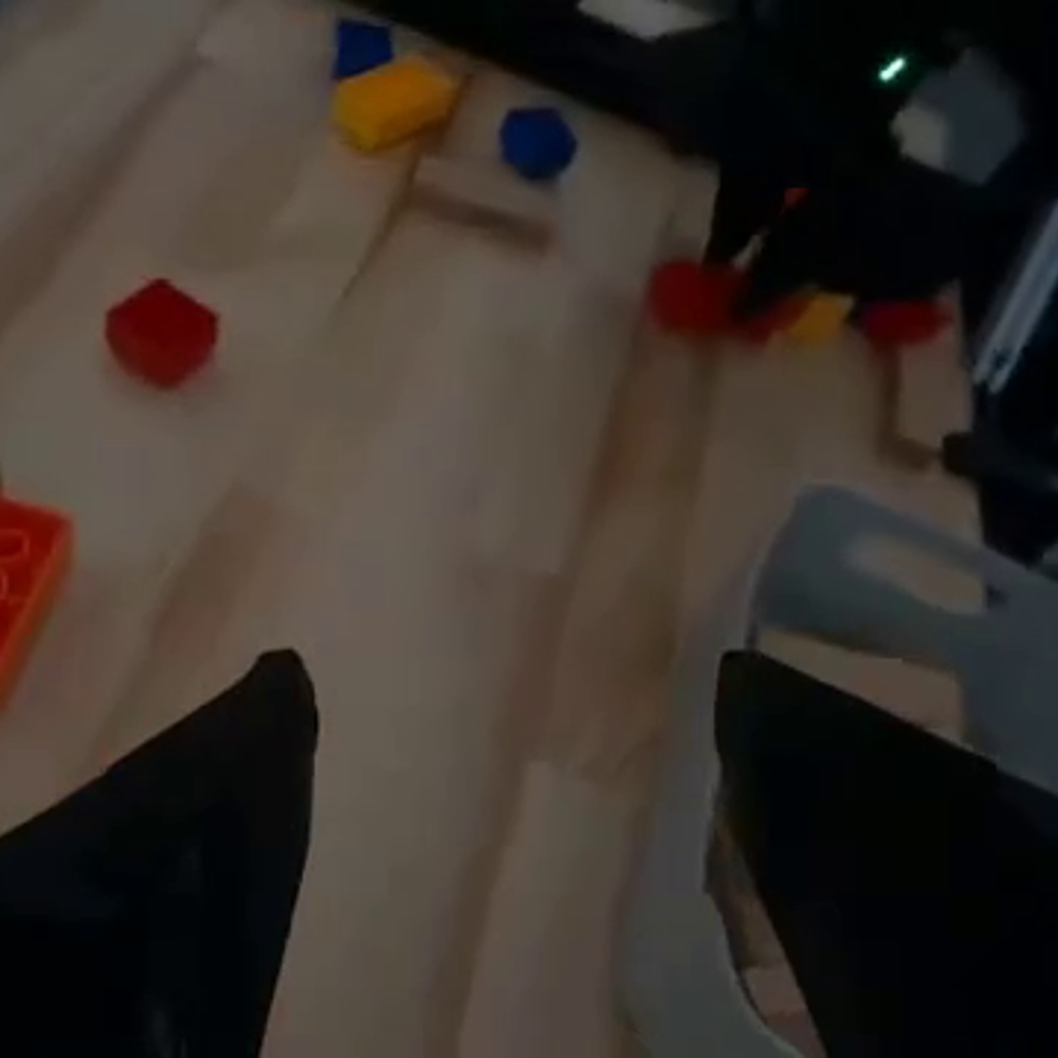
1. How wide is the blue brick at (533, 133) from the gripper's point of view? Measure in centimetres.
4.0 cm.
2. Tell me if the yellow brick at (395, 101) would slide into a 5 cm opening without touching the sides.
Yes.
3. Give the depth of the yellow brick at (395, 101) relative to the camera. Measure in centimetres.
50.5 cm.
